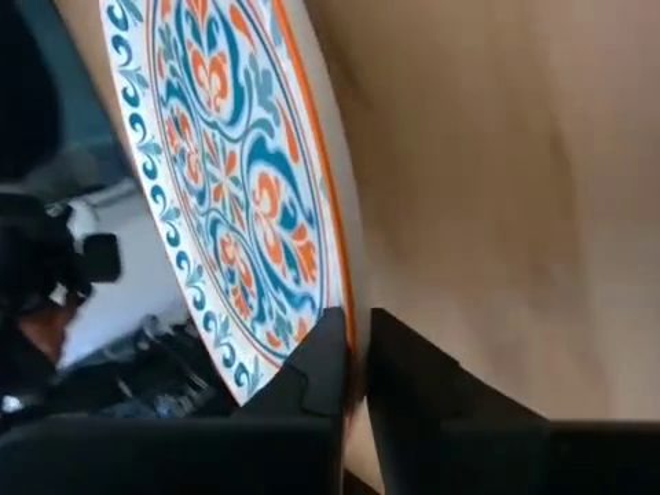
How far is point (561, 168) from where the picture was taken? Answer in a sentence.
I'd estimate 105mm.
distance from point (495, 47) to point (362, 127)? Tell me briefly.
Close to 53mm.
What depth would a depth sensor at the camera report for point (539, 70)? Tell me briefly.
Estimated at 100mm.
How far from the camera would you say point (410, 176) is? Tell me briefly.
142mm or so.
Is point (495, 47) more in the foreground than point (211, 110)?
Yes.
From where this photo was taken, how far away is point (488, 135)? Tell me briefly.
116mm.
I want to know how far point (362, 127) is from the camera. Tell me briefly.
About 149mm from the camera.
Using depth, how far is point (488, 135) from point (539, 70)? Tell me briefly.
Best guess: 20mm.
